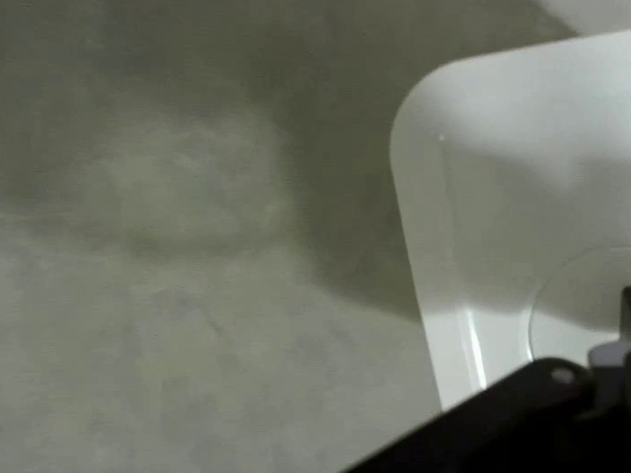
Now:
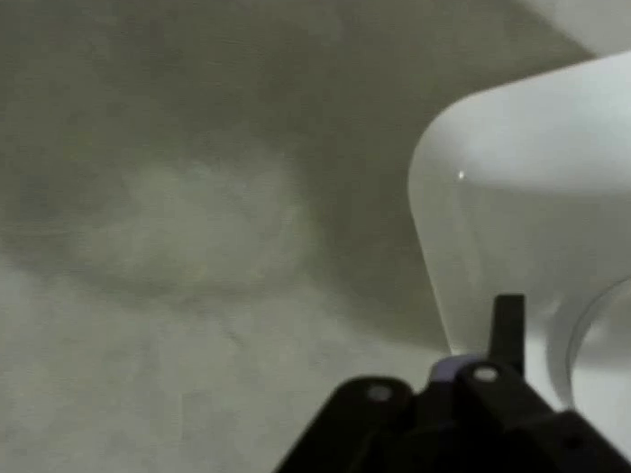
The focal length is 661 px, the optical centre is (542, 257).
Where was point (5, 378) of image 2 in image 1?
out of view
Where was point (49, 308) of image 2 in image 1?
[33, 290]
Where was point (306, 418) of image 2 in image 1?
[282, 405]
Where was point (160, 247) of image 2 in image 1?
[145, 234]
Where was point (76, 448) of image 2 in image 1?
[57, 426]
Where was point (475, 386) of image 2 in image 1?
on the gripper
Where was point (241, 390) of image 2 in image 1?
[220, 376]
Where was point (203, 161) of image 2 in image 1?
[188, 153]
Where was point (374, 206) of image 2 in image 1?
[355, 203]
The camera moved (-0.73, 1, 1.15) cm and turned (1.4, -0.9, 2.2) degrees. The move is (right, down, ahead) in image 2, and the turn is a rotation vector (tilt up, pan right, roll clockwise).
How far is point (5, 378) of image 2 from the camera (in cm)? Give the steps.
Match in image 1: out of view, so can't triangulate
Depth ~ 34.6 cm
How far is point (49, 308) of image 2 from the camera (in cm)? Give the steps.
Match in image 1: (33, 290)
Lens distortion: small
With the camera's turn undone = (33, 290) rotated by (-1.4, 0.9, -2.2) degrees = (50, 325)
Shift in y = 325 - 308 = 17 px
Pixels from centre = 325 - 257 = 68 px
Depth = (focal length * move down - pixels from centre * move ahead) / shift = (661 * 1 - 68 * 1.15) / 17 = (661 - 78.2) / 17 = 582.8 / 17 = 34.3 cm
